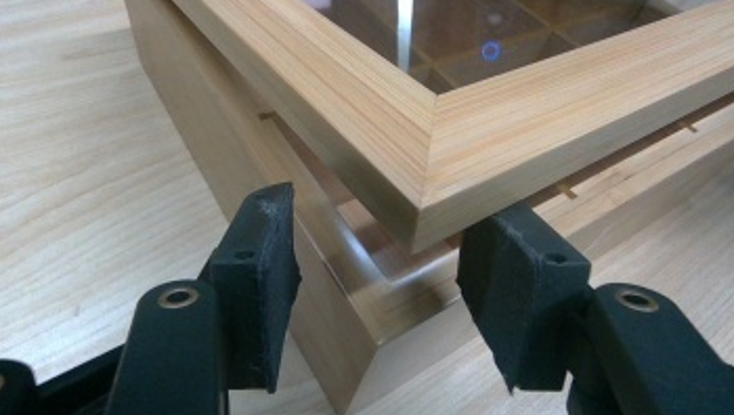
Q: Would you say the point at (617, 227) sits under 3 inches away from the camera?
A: no
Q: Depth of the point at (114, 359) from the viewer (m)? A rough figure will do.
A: About 0.07 meters from the camera.
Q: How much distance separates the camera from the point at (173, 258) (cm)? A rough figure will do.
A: I'd estimate 19 centimeters.
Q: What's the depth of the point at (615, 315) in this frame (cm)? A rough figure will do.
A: It's roughly 7 centimeters from the lens.
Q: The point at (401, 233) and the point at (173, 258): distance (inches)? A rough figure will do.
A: 6 inches
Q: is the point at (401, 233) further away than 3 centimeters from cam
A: yes
